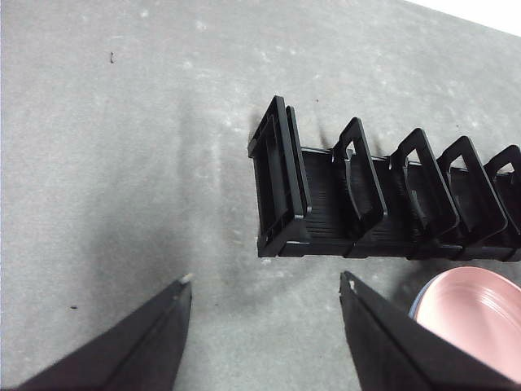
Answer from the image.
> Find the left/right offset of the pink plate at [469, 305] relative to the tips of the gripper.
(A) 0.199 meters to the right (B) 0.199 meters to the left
A
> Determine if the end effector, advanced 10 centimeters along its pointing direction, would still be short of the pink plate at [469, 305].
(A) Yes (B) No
A
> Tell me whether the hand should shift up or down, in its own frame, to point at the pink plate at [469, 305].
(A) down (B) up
A
